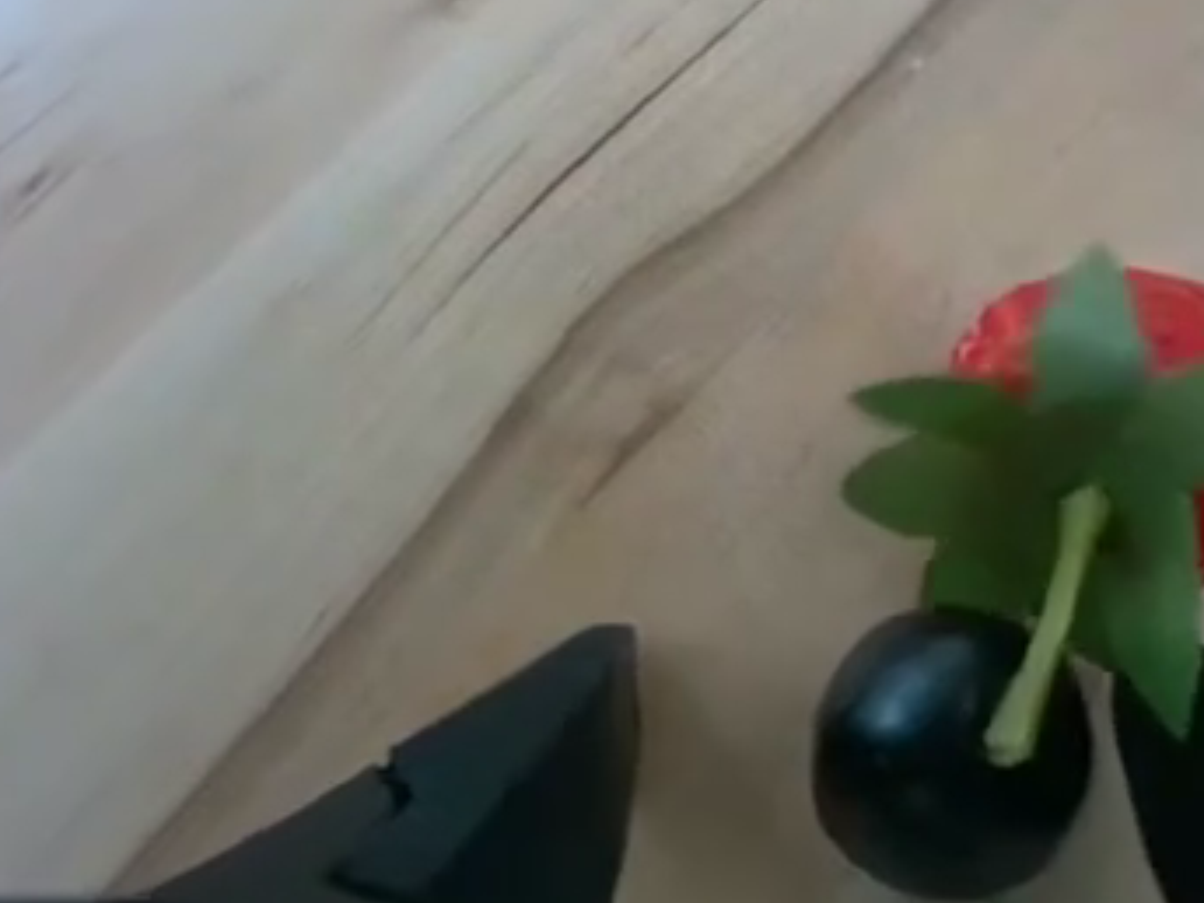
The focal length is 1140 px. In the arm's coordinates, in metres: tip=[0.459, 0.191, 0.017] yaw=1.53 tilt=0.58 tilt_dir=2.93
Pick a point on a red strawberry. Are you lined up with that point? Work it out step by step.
Red strawberry: pixel (1198, 327)
Where the gripper would land: (881, 670)
Gap right in the picture ≈ 0.023 m
Gap up in the picture ≈ 0.027 m
Picture right, in the arm's axes = (cos(yaw), sin(yaw)) = (cos(1.53), sin(1.53)) = (0.041, 0.999)
Picture up, in the arm's axes = (-sin(yaw), cos(yaw)) = (-0.999, 0.041)
Move = gap right × picture right + gap up × picture up = 0.023 × (0.041, 0.999) + 0.027 × (-0.999, 0.041) = (-0.026, 0.024) m
Goal = tip + move = (0.459, 0.191) + (-0.026, 0.024) = (0.433, 0.215) m
Length of the move = √((-0.026)² + 0.024²) = 0.035 m
Lined up (within 0.02 m)? 0.035 ≥ 0.02, so no
